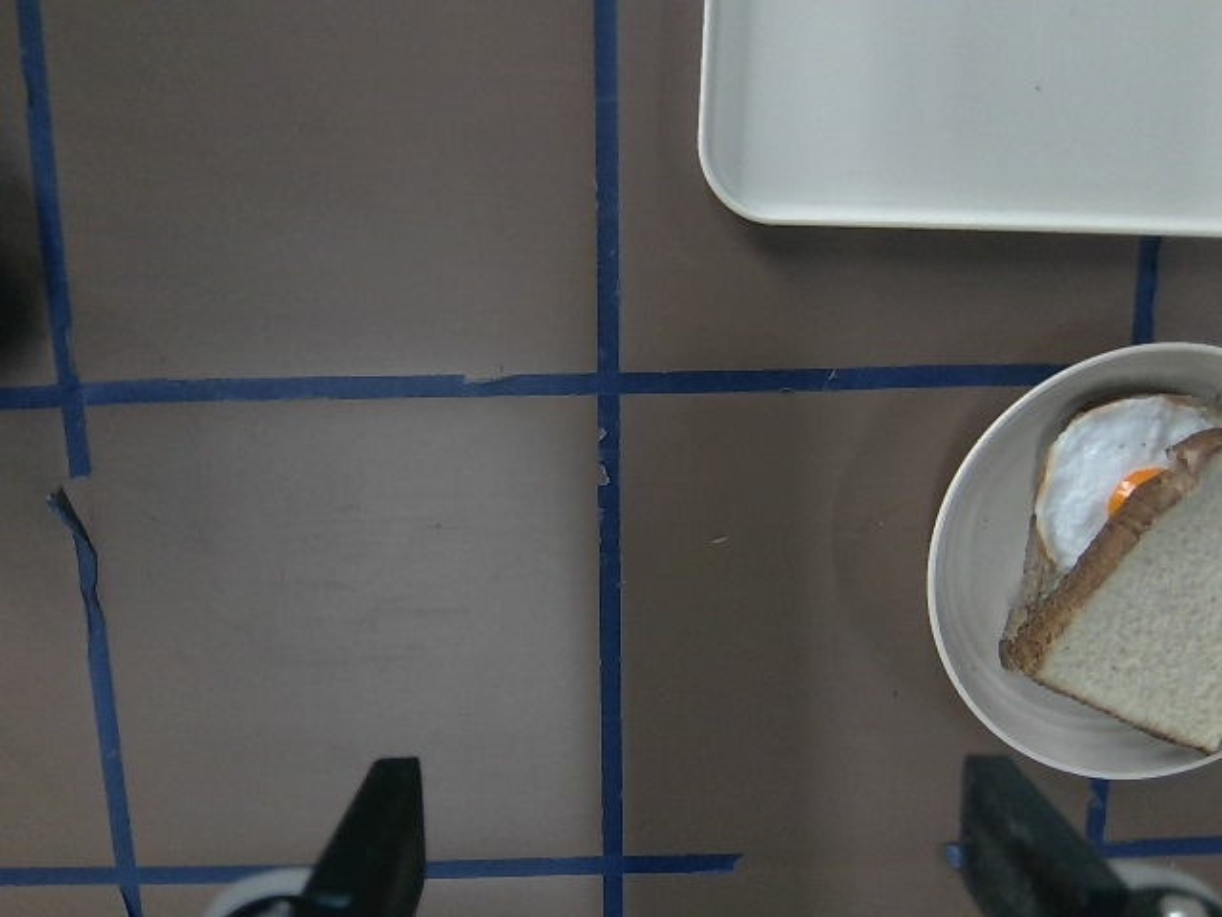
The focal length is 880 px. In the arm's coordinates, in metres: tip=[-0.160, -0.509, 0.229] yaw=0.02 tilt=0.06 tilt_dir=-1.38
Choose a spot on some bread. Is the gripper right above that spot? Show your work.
Bread: at (1121, 639)
Where the gripper would land: (637, 499)
Offset right in the image ≈ 0.206 m
Offset up in the image ≈ -0.054 m
Image right, in the arm's axes = (cos(yaw), sin(yaw)) = (cos(0.02), sin(0.02)) = (1.000, 0.020)
Image up, in the arm's axes = (-sin(yaw), cos(yaw)) = (-0.020, 1.000)
Move = offset right × image right + offset up × image up = 0.206 × (1.000, 0.020) + (-0.054) × (-0.020, 1.000) = (0.207, -0.050) m
Goal = tip + move = (-0.160, -0.509) + (0.207, -0.050) = (0.047, -0.559) m
Distance to move = √(0.207² + (-0.050)²) = 0.213 m
Lined up (within 0.02 m)? 0.213 ≥ 0.02, so no
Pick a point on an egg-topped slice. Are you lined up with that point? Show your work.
Egg-topped slice: at (1110, 449)
Where the gripper would land: (637, 499)
Offset right in the image ≈ 0.204 m
Offset up in the image ≈ 0.025 m
Image right, in the arm's axes = (cos(yaw), sin(yaw)) = (cos(0.02), sin(0.02)) = (1.000, 0.020)
Image up, in the arm's axes = (-sin(yaw), cos(yaw)) = (-0.020, 1.000)
Move = offset right × image right + offset up × image up = 0.204 × (1.000, 0.020) + 0.025 × (-0.020, 1.000) = (0.203, 0.029) m
Goal = tip + move = (-0.160, -0.509) + (0.203, 0.029) = (0.043, -0.480) m
Distance to move = √(0.203² + 0.029²) = 0.205 m
Lined up (within 0.02 m)? 0.205 ≥ 0.02, so no
